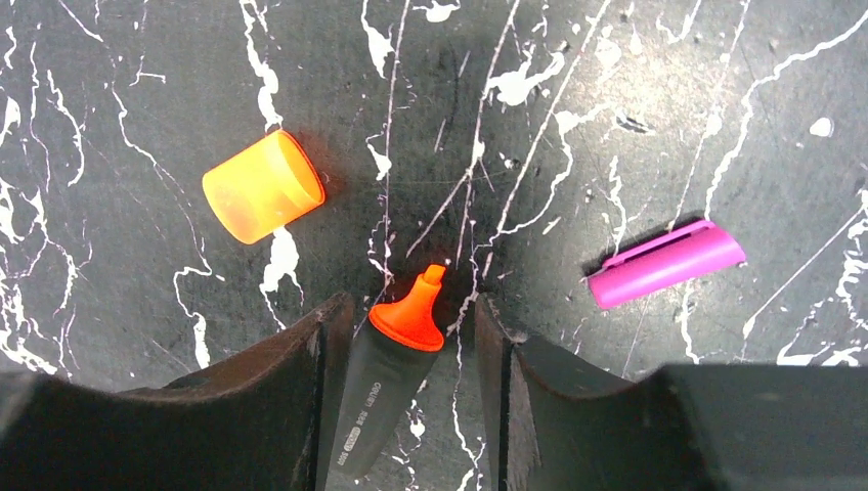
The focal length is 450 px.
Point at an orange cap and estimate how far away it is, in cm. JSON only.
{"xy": [263, 186], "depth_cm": 13.6}
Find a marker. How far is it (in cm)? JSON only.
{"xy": [399, 338], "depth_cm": 14.6}
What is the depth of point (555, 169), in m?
0.134
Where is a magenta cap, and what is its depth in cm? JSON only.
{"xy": [697, 250], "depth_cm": 12.5}
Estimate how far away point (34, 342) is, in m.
0.198
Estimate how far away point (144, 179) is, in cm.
15.9
